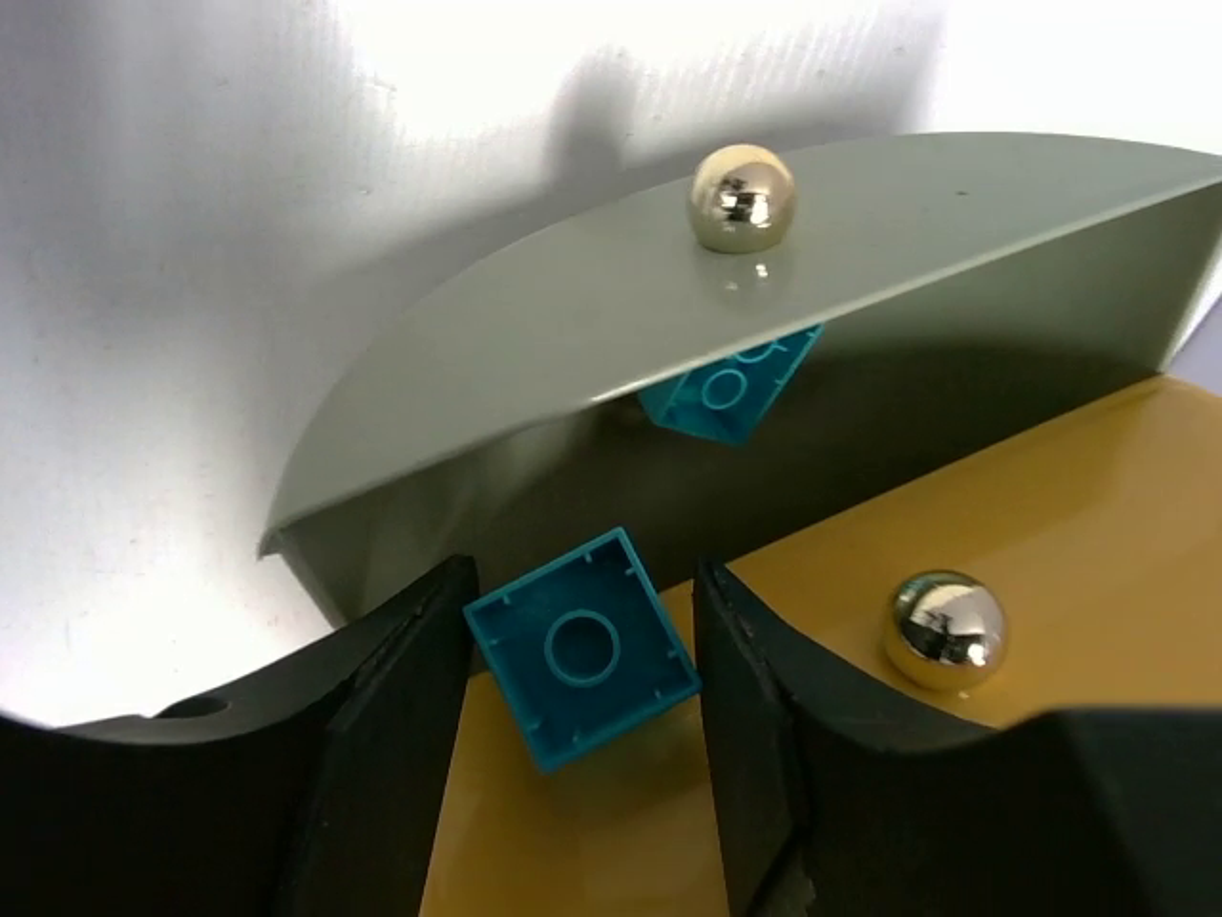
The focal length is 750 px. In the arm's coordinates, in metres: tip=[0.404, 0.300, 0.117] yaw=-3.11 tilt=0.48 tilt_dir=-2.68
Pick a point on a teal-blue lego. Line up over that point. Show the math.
Teal-blue lego: pixel (583, 650)
Going straight down, the gripper lands at: (580, 552)
Offset right in the image ≈ -0.008 m
Offset up in the image ≈ -0.001 m
Image right, in the arm's axes = (cos(yaw), sin(yaw)) = (cos(-3.11), sin(-3.11)) = (-1.000, -0.032)
Image up, in the arm's axes = (-sin(yaw), cos(yaw)) = (0.032, -1.000)
Move = offset right × image right + offset up × image up = -0.008 × (-1.000, -0.032) + (-0.001) × (0.032, -1.000) = (0.008, 0.001) m
Goal = tip + move = (0.404, 0.300) + (0.008, 0.001) = (0.412, 0.301) m
Length of the move = √(0.008² + 0.001²) = 0.008 m
Lined up already (within 0.02 m)? 0.008 < 0.02, so yes
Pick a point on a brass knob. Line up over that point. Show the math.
Brass knob: pixel (745, 195)
Going straight down, the gripper lands at: (580, 552)
Offset right in the image ≈ 0.051 m
Offset up in the image ≈ 0.054 m
Image right, in the arm's axes = (cos(yaw), sin(yaw)) = (cos(-3.11), sin(-3.11)) = (-1.000, -0.032)
Image up, in the arm's axes = (-sin(yaw), cos(yaw)) = (0.032, -1.000)
Move = offset right × image right + offset up × image up = 0.051 × (-1.000, -0.032) + 0.054 × (0.032, -1.000) = (-0.049, -0.056) m
Goal = tip + move = (0.404, 0.300) + (-0.049, -0.056) = (0.355, 0.244) m
Length of the move = √((-0.049)² + (-0.056)²) = 0.074 m
Lined up already (within 0.02 m)? 0.074 ≥ 0.02, so no
